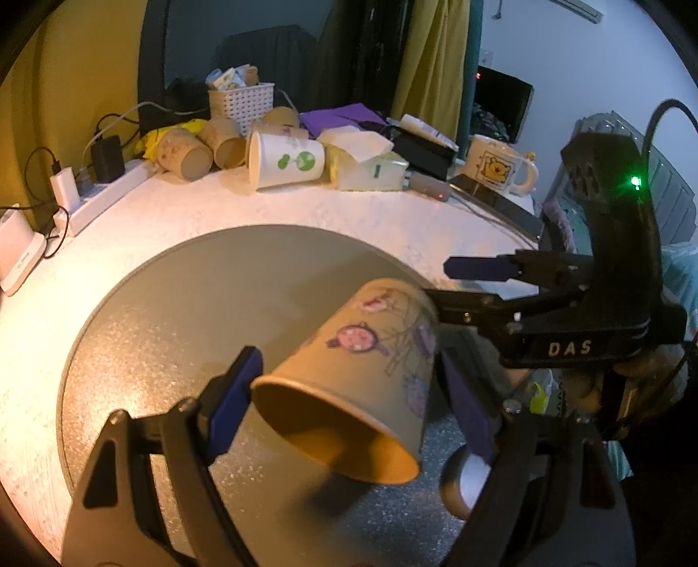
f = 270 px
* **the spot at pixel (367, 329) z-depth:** 10.1 centimetres
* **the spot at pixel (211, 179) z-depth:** 31.8 centimetres
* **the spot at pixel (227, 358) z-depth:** 14.7 centimetres
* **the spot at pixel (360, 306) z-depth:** 11.7 centimetres
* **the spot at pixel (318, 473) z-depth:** 10.9 centimetres
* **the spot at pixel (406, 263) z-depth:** 23.6 centimetres
